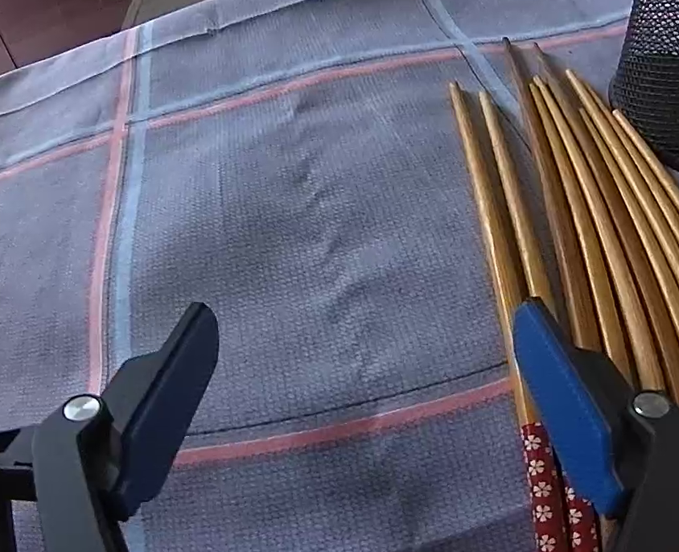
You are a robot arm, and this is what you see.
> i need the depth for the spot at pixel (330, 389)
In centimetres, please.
13.6 centimetres
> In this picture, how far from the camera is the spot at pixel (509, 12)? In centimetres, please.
22.6 centimetres
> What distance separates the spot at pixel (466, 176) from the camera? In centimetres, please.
17.2 centimetres
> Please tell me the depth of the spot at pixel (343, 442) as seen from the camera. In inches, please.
5.0 inches
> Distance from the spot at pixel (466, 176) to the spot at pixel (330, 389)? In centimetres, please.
9.0 centimetres
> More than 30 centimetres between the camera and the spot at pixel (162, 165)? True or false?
False
